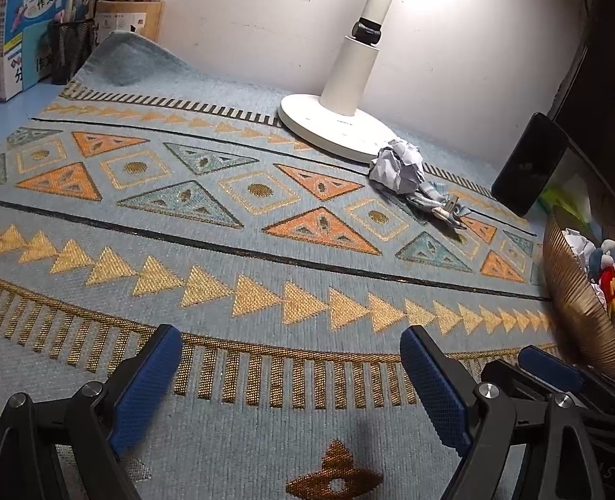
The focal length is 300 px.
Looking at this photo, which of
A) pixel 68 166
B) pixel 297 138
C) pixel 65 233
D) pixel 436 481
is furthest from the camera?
pixel 297 138

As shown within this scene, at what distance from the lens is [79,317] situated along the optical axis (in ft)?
0.35

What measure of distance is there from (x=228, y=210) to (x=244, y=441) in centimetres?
13.7

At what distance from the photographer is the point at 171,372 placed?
0.10 metres

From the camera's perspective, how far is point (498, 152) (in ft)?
1.49

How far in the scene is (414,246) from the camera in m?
0.23

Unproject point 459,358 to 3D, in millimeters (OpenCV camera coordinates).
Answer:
(97, 68, 163)

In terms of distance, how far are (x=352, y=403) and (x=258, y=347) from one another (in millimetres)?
52

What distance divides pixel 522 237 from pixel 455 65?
26.9 centimetres

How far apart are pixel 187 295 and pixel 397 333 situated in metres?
0.12

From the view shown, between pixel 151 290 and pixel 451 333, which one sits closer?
pixel 151 290

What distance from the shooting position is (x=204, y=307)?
13.6cm

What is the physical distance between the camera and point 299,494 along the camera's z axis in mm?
90

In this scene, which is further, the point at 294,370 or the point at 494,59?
the point at 494,59

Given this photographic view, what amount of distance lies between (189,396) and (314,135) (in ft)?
0.82

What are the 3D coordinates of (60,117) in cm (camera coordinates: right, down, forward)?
(-24.6, -13.4, 20.1)

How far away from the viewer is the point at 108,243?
139 mm

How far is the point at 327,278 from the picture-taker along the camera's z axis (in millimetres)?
175

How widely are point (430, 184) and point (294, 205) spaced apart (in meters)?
0.17

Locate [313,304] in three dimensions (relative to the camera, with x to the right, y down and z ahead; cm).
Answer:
(0.3, 2.9, 15.9)

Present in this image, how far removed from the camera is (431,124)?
421 mm

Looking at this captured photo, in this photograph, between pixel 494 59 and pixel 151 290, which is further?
pixel 494 59

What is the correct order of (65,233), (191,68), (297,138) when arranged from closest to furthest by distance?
(65,233), (297,138), (191,68)
